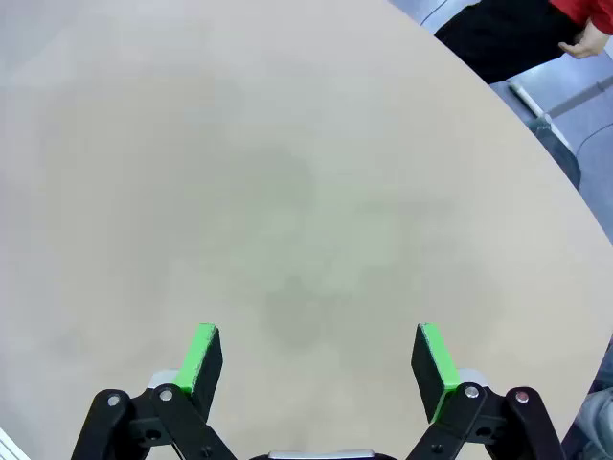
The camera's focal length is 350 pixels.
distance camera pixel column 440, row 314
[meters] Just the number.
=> 0.280
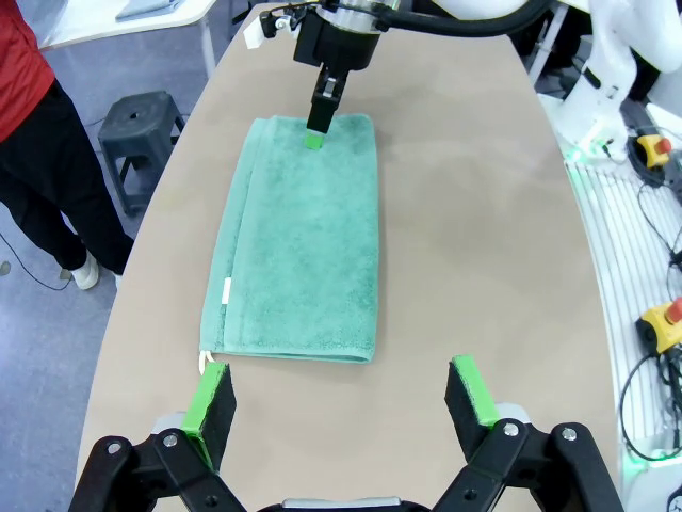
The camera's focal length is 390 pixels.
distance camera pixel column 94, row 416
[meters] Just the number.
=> 0.328
